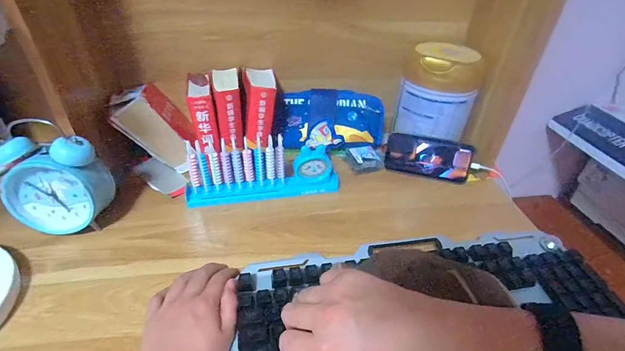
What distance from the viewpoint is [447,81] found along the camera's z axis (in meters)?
0.525

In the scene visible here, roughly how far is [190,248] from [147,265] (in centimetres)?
5.6

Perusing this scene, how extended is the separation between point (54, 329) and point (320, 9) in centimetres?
59.7

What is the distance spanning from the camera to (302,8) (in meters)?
0.593

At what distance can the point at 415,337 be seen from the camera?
0.813 feet

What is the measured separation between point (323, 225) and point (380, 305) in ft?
0.801

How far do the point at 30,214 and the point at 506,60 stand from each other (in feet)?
2.444

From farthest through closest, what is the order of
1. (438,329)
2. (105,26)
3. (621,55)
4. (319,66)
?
(621,55)
(319,66)
(105,26)
(438,329)

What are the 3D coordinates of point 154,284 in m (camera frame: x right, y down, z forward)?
(-0.195, 0.135, 0.411)

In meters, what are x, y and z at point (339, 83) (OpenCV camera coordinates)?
(0.053, -0.183, 0.658)

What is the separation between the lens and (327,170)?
55.0cm

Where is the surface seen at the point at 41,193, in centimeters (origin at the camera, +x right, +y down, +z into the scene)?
(-35.3, 2.3, 43.3)

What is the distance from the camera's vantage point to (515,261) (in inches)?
16.37

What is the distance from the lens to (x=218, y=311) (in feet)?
1.127

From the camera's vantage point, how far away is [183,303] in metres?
0.346

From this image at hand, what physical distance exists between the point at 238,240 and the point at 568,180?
3.245 feet

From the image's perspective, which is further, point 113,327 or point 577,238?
point 577,238

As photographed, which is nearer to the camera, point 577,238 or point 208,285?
point 208,285

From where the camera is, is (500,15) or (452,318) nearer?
(452,318)

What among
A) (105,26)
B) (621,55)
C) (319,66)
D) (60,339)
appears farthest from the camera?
(621,55)

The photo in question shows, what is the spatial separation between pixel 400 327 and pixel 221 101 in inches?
16.48

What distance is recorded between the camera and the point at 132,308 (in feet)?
1.267

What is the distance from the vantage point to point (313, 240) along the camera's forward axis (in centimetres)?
47.7
